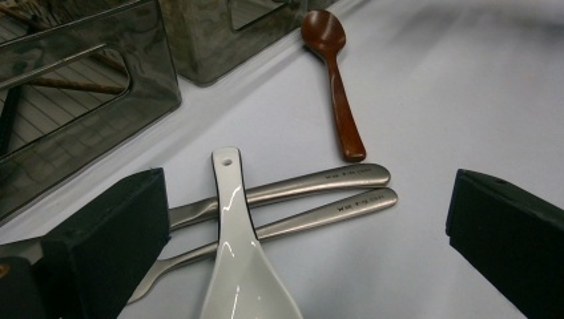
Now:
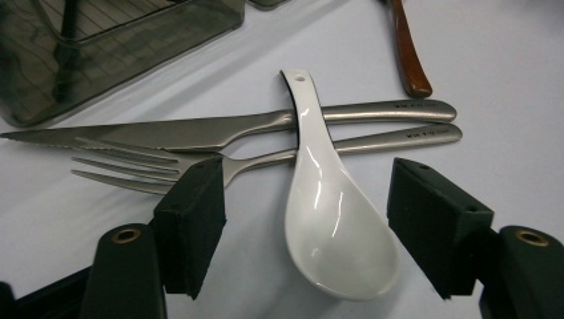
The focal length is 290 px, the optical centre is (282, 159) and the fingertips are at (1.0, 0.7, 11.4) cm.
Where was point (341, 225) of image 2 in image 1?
out of view
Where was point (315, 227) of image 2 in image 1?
out of view
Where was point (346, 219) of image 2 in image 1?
[265, 316]
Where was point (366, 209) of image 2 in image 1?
[285, 303]
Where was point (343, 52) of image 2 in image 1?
[280, 121]
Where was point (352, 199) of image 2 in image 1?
[271, 296]
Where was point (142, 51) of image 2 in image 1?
[75, 150]
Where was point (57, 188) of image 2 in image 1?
out of view
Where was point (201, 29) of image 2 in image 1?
[138, 118]
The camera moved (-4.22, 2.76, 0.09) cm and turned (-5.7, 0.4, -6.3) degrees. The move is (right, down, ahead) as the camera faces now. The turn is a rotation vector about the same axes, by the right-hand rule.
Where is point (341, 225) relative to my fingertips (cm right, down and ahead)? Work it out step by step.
In image 1: out of view, so can't triangulate
Depth: about 12.3 cm
Right of the camera = (x - centre x) * depth / focal length = (341 - 282) * 12.3 / 290 = 2.5 cm
Down from the camera = (y - centre y) * depth / focal length = (225 - 159) * 12.3 / 290 = 2.8 cm
Offset = (right, down, depth) - fingertips = (2.5, 2.8, 12.3) - (1.0, 0.7, 11.4) = (1.5, 2.1, 0.9) cm
Would closing now pinch that exact spot? no
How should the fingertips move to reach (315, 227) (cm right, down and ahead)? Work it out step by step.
In image 1: out of view, so can't triangulate
Depth: about 12.2 cm
Right of the camera = (x - centre x) * depth / focal length = (315 - 282) * 12.2 / 290 = 1.4 cm
Down from the camera = (y - centre y) * depth / focal length = (227 - 159) * 12.2 / 290 = 2.9 cm
Offset = (right, down, depth) - fingertips = (1.4, 2.9, 12.2) - (1.0, 0.7, 11.4) = (0.4, 2.2, 0.8) cm
Would closing now pinch that exact spot? no
